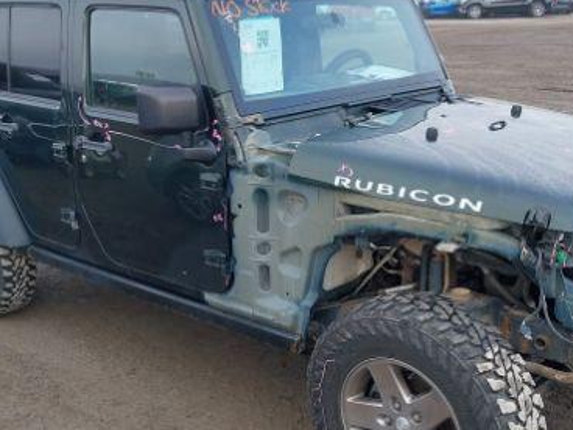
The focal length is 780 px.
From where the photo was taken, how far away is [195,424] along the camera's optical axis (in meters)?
3.71

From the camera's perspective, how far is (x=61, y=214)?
14.0ft

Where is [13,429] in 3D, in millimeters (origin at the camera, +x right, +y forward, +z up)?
(-1296, 3709, -1016)

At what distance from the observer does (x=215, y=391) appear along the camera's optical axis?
4.00 meters

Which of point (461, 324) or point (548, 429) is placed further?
point (548, 429)

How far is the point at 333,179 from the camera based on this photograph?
2997 mm

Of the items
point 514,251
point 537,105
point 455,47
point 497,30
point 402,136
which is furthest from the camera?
point 497,30

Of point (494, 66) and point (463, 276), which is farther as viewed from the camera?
point (494, 66)

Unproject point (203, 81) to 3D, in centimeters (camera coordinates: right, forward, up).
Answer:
(-35, 338, 57)

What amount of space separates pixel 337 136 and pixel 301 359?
1.53m

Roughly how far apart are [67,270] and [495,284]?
2.49 metres

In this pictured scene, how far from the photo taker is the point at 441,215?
9.23 ft

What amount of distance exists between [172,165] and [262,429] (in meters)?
1.29

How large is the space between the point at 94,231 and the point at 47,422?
39.0 inches

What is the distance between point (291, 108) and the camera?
137 inches

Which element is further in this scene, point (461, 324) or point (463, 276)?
point (463, 276)

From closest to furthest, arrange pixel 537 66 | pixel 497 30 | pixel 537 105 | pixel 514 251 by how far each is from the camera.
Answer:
pixel 514 251, pixel 537 105, pixel 537 66, pixel 497 30

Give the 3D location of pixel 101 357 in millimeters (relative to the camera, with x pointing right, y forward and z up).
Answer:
(-1039, 4411, -803)

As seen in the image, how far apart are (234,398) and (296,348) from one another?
76cm

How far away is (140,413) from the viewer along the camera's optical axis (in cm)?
382

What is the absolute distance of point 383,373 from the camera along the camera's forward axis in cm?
289

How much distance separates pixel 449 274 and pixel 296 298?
2.15ft

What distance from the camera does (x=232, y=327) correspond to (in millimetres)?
3575
